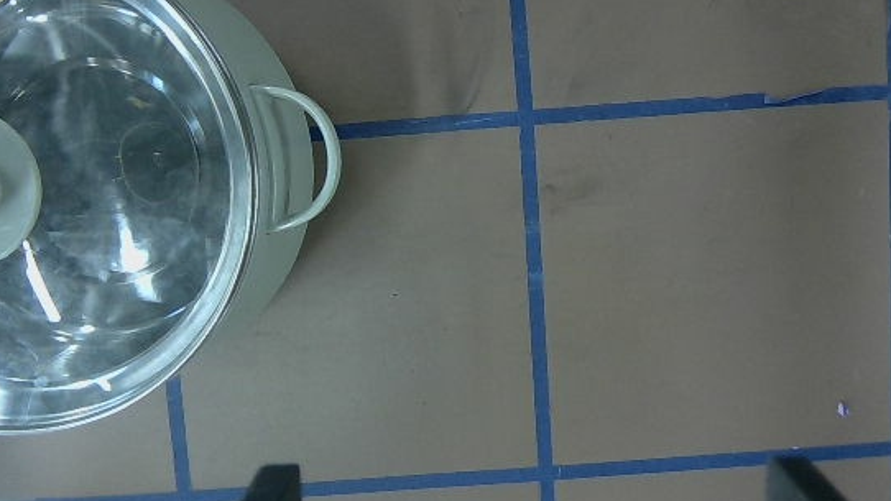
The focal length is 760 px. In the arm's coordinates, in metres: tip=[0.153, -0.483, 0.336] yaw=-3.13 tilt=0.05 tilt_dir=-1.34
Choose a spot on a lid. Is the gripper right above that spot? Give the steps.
Lid: at (99, 179)
Spot straight below the gripper: (496, 260)
Gap right in the image ≈ -0.194 m
Gap up in the image ≈ 0.058 m
Image right, in the arm's axes = (cos(yaw), sin(yaw)) = (cos(-3.13), sin(-3.13)) = (-1.000, -0.012)
Image up, in the arm's axes = (-sin(yaw), cos(yaw)) = (0.012, -1.000)
Move = gap right · image right + gap up · image up = -0.194 · (-1.000, -0.012) + 0.058 · (0.012, -1.000) = (0.195, -0.056) m
Target = tip + move = (0.153, -0.483) + (0.195, -0.056) = (0.348, -0.539) m
Length of the move = √(0.195² + (-0.056)²) = 0.203 m
Lined up (within 0.02 m)? 0.203 ≥ 0.02, so no
